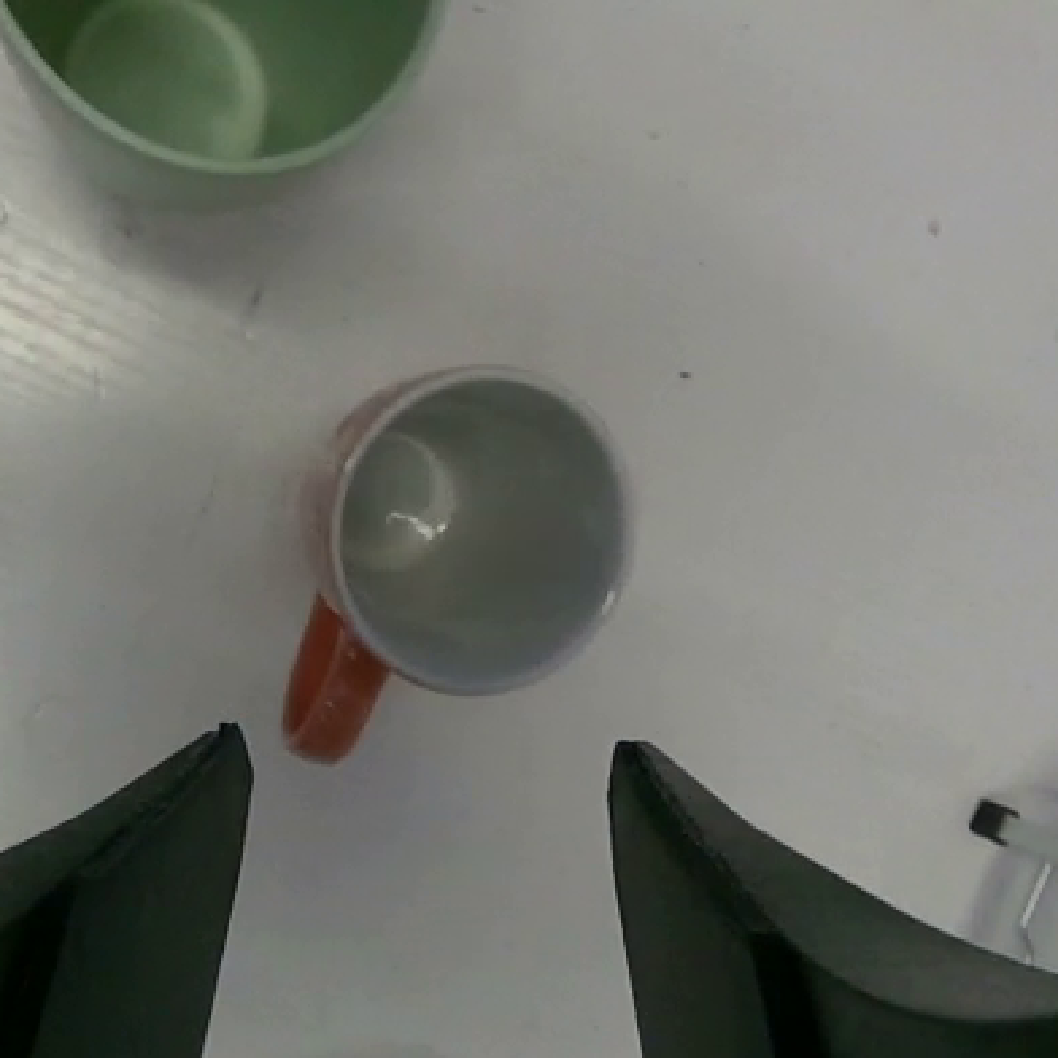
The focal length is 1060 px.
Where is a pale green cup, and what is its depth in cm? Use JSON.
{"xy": [192, 93], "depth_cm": 26.4}
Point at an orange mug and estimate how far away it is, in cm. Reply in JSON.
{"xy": [468, 533], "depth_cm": 29.9}
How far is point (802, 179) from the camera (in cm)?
32.7
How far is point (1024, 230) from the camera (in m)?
0.359
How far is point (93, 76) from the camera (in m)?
0.256
